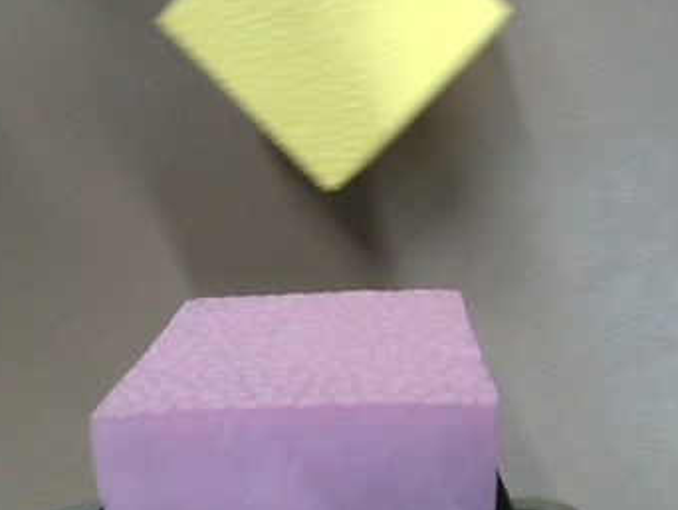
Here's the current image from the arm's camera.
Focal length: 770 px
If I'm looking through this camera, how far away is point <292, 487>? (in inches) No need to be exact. Depth: 5 inches.
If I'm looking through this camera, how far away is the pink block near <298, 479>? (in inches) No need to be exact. Depth: 5 inches.
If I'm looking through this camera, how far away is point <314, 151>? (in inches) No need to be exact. Depth: 7 inches.
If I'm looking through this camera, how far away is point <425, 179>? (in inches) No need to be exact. Depth: 9 inches.
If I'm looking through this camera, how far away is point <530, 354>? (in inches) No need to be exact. Depth: 10 inches.
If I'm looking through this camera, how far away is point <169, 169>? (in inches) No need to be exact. Depth: 10 inches.
